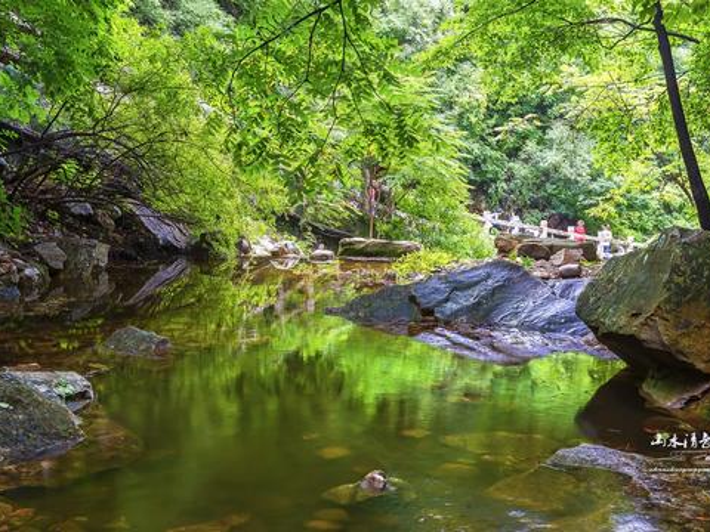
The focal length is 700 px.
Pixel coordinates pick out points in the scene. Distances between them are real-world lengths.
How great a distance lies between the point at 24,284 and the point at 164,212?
387 centimetres

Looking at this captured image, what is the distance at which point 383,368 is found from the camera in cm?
780

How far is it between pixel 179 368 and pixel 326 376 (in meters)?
1.53

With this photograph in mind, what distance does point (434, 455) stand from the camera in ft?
16.0

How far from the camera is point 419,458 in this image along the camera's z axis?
484 centimetres

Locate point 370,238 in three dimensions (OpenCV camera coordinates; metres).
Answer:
(0.55, -0.97, 24.74)

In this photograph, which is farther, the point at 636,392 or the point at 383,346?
the point at 383,346

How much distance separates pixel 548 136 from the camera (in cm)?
3409

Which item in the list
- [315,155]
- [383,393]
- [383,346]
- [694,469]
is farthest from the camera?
[383,346]

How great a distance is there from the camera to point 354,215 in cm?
2692

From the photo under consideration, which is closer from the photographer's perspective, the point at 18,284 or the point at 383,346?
the point at 383,346

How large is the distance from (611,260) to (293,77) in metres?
4.82

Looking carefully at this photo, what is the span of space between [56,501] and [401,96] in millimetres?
2958

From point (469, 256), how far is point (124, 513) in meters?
19.5

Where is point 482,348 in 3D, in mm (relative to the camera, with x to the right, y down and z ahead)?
(1680, 1079, 9191)

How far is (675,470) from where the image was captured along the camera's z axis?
4337 millimetres

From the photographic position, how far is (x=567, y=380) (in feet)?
24.8

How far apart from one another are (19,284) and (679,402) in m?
10.2

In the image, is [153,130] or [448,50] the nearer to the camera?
[448,50]

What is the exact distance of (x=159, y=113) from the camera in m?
12.1

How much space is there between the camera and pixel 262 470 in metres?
4.52

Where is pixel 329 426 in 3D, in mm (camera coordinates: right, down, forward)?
(-206, 1274, 5542)

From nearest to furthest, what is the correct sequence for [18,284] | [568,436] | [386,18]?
1. [568,436]
2. [18,284]
3. [386,18]
